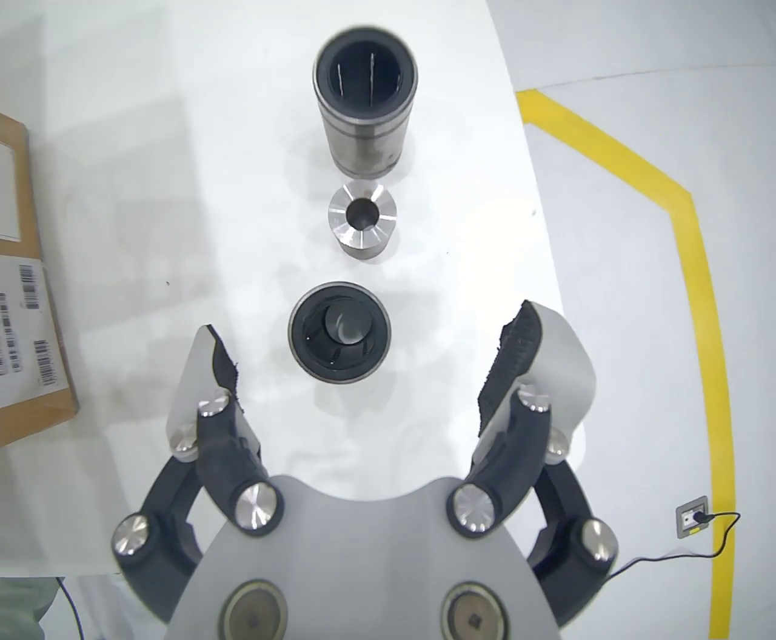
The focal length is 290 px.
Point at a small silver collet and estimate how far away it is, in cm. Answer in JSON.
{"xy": [363, 220], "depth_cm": 15.8}
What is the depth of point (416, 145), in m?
0.203
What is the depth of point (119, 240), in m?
0.206
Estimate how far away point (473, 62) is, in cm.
19.9
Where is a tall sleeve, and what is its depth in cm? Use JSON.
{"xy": [365, 116], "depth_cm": 13.4}
